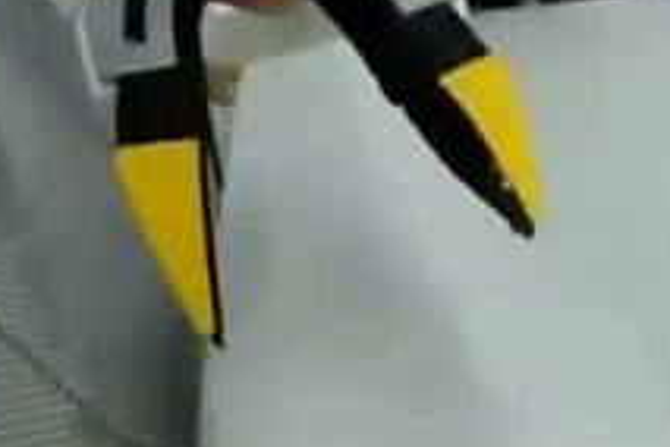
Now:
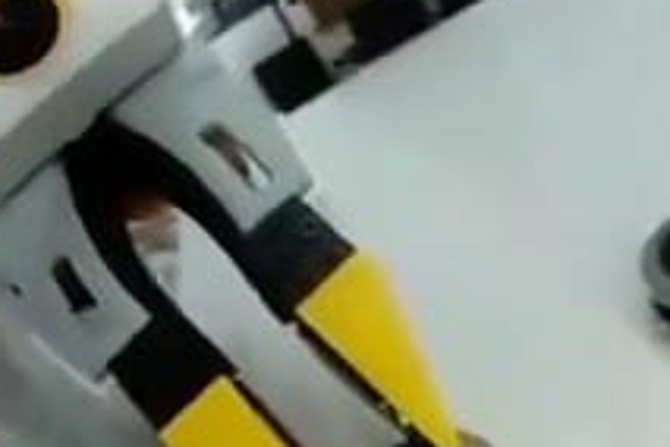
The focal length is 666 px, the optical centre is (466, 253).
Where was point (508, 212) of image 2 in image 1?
[587, 243]
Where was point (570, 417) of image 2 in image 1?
out of view
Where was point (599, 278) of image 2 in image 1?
[657, 358]
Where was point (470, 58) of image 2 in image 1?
[576, 56]
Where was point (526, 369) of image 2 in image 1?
[573, 415]
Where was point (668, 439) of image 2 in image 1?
out of view
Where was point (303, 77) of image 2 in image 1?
out of view
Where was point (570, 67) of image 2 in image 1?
out of view
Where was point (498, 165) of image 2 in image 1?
[586, 187]
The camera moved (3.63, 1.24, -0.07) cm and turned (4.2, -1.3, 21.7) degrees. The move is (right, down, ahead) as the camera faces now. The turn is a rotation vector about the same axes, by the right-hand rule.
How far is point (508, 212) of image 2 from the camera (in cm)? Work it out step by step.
In image 1: (587, 243)
Lens distortion: small
Corrected for the turn = (587, 243) rotated by (-4.2, 1.3, -21.7) degrees = (599, 244)
Shift in x = 599 - 508 = 91 px
Pixels from centre = 599 - 466 = 133 px
Depth = (focal length × move right - pixels from centre × move ahead) / shift = (666 × 3.63 - 133 × (-0.07)) / 91 = (2417.58 - (-9.31)) / 91 = 2426.89 / 91 = 26.7 cm
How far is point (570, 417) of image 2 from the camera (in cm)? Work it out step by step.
In image 1: out of view, so can't triangulate
Estimated depth ≈ 16.3 cm
